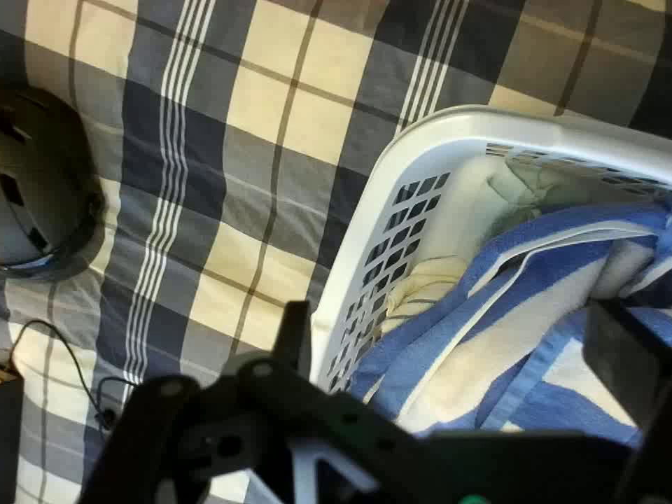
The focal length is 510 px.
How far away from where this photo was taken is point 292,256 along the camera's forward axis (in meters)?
0.738

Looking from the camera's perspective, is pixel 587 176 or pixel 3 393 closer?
pixel 587 176

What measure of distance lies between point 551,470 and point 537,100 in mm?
581

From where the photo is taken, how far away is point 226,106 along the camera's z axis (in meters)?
0.678

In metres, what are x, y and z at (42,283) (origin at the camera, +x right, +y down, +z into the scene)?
(-0.463, 0.049, 0.828)

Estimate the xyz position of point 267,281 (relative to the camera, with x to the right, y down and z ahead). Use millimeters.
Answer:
(-101, 44, 757)

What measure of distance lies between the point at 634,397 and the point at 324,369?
0.406m

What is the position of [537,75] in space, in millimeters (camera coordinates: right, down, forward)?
(231, -202, 584)

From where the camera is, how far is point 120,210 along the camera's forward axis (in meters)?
0.780

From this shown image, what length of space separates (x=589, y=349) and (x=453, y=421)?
1.425 feet

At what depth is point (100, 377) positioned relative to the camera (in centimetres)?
88.4

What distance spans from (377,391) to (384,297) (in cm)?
11.5

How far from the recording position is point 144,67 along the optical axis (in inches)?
27.16

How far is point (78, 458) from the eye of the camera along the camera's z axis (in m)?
0.960

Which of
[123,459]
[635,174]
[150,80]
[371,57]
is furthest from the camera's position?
[150,80]

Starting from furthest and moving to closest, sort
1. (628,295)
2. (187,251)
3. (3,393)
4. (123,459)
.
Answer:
(3,393), (187,251), (628,295), (123,459)

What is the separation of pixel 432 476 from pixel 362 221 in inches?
14.94

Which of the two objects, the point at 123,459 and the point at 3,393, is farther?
the point at 3,393

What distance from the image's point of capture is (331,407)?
9.5 centimetres

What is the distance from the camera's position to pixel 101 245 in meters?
0.805

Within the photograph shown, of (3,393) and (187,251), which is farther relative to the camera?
(3,393)

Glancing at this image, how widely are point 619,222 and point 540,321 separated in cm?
12.3

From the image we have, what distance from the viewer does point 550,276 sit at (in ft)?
1.645
